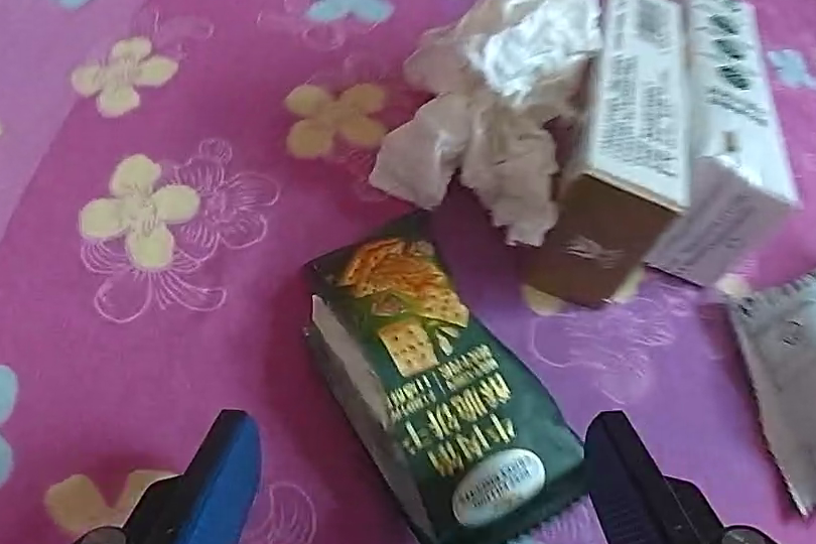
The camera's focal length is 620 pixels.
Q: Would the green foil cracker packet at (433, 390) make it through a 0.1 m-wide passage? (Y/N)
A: Y.
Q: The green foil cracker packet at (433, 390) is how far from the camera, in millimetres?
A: 135
